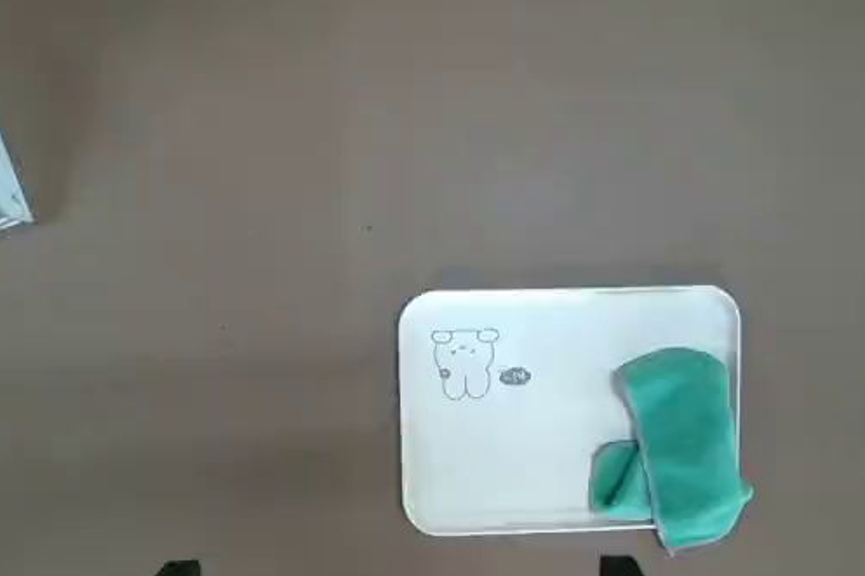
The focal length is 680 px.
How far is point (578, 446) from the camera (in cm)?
61.5
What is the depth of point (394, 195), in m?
0.593
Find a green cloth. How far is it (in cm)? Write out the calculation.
Position in the image: (677, 448)
Edge pixels: (644, 356), (681, 549)
Span in pixels = √((681 − 644)² + (549 − 356)²) = 197 px
True span ≈ 17.4 cm
Distance = focal length × true span ÷ span in pixels = 680 × 17.4 ÷ 197 = 60.1 cm
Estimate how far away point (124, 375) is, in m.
0.593
